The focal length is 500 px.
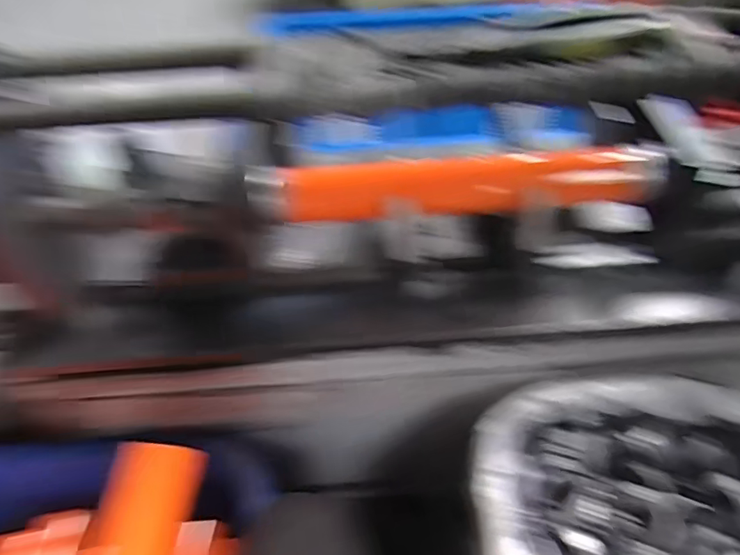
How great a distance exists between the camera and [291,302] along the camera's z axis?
2.015ft

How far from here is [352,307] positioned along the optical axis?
0.61 metres

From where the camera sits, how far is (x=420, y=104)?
37.3 centimetres

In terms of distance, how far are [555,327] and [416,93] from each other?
0.31 m

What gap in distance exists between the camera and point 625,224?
0.57 m

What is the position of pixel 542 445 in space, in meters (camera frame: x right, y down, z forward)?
(0.203, 0.197, 0.570)

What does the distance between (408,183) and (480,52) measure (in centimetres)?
15.6

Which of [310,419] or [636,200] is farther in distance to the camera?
[310,419]

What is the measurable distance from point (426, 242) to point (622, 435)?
0.33 m

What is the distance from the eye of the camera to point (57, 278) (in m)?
0.54

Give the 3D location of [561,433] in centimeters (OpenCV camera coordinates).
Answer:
(22.6, 18.4, 57.0)

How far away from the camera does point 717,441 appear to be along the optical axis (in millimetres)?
537

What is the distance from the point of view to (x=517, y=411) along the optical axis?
1.710ft

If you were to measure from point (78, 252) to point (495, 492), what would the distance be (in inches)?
19.03

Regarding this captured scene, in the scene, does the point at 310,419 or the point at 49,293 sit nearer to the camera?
the point at 49,293

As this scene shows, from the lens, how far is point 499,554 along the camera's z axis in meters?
0.45

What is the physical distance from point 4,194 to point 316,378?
1.202 feet

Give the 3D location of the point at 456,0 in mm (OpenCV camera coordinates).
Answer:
(365, -1160, 2063)

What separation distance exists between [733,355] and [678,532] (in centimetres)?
26.8

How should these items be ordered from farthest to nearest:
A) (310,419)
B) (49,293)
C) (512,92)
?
1. (310,419)
2. (49,293)
3. (512,92)

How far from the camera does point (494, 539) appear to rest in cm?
45.6

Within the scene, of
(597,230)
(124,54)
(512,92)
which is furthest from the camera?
(597,230)
